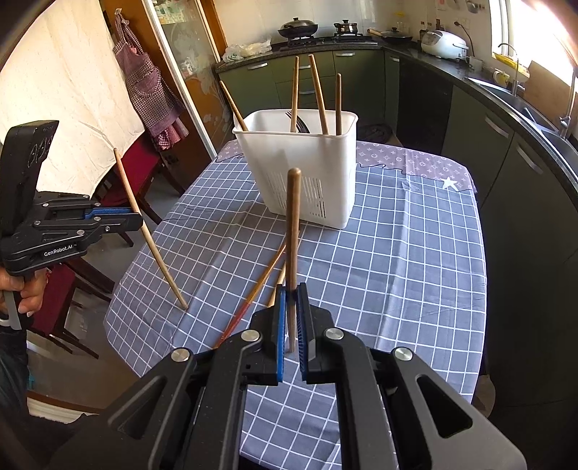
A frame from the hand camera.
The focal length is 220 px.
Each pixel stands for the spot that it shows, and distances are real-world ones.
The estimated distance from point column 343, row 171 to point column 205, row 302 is 25.2 centimeters.
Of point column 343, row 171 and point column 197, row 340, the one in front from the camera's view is point column 343, row 171.
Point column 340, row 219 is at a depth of 30.0 centimeters.
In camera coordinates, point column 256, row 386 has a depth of 21.8 centimeters.
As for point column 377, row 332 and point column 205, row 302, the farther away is point column 205, row 302.
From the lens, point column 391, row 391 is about 5.7 centimeters away.
